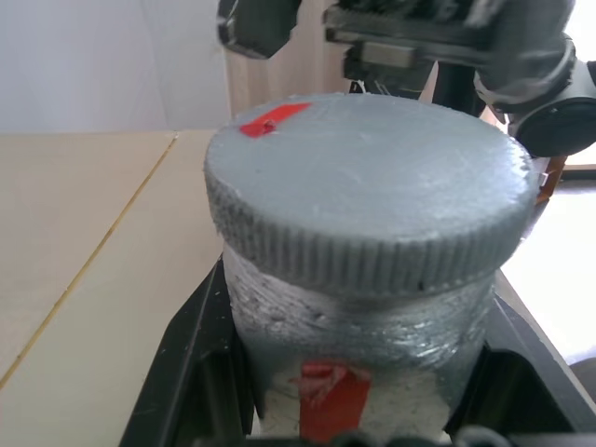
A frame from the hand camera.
<question>distance camera the point at 576,70</question>
<answer>26.8 centimeters</answer>
<question>distance camera the point at 501,105</question>
<answer>27.7 centimeters</answer>
<question>distance camera the point at 461,118</question>
<answer>6.5 centimeters</answer>
<question>distance camera the point at 45,319</question>
<answer>28.7 centimeters</answer>
<question>distance camera the point at 268,382</question>
<answer>6.2 centimeters</answer>
<question>distance camera the point at 144,180</question>
<answer>47.2 centimeters</answer>
